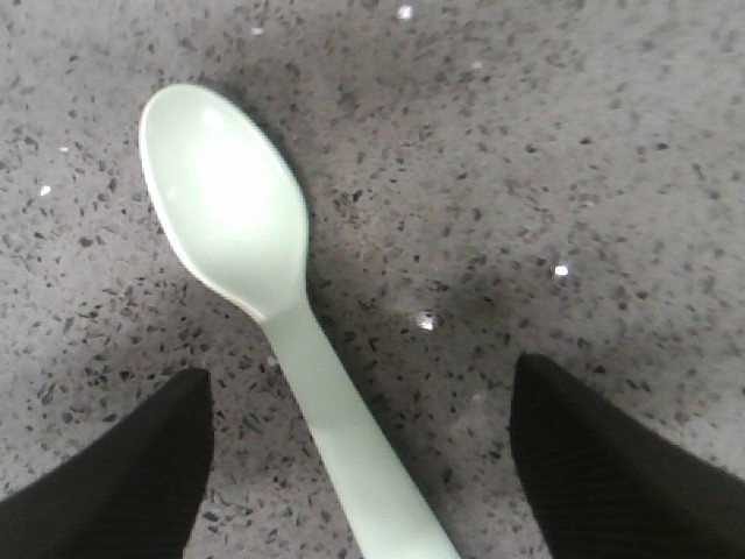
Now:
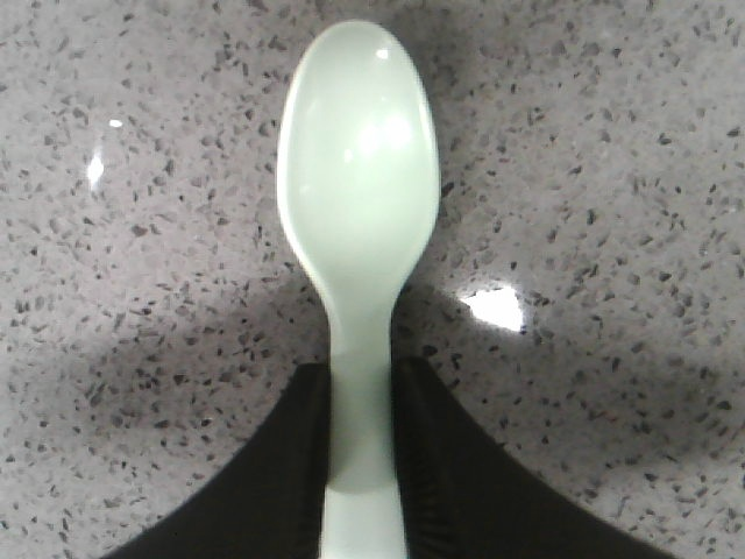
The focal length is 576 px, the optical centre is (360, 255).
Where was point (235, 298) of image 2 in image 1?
[175, 299]
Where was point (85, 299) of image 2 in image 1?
[36, 306]
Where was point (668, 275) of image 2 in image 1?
[544, 261]
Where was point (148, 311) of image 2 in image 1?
[95, 314]
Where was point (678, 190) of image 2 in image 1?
[545, 189]
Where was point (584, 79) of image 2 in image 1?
[464, 102]
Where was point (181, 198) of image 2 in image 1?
[123, 212]
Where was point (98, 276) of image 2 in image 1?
[48, 285]
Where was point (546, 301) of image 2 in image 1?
[445, 287]
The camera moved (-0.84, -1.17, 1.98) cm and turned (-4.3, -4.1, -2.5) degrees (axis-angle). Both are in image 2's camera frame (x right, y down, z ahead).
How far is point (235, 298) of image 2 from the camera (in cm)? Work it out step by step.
In image 1: (175, 299)
Lens distortion: small
Without the rotation = (175, 299) rotated by (4.3, 4.1, 2.5) degrees = (219, 248)
Disparity in y = 248 − 298 = -50 px
Pixels from centre = 248 − 255 = -7 px
Depth = (focal length × move down − pixels from centre × move ahead) ÷ disparity = (576 × (-1.17) − (-7) × 1.98) ÷ (-50) = (-673.92 − (-13.86)) ÷ (-50) = -660.06 ÷ (-50) = 13.2 cm
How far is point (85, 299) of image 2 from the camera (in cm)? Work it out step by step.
In image 1: (36, 306)
Lens distortion: small
Without the rotation = (36, 306) rotated by (4.3, 4.1, 2.5) degrees = (88, 249)
Disparity in y = 249 − 299 = -50 px
Pixels from centre = 249 − 255 = -6 px
Depth = (focal length × move down − pixels from centre × move ahead) ÷ disparity = (576 × (-1.17) − (-6) × 1.98) ÷ (-50) = (-673.92 − (-11.88)) ÷ (-50) = -662.04 ÷ (-50) = 13.2 cm
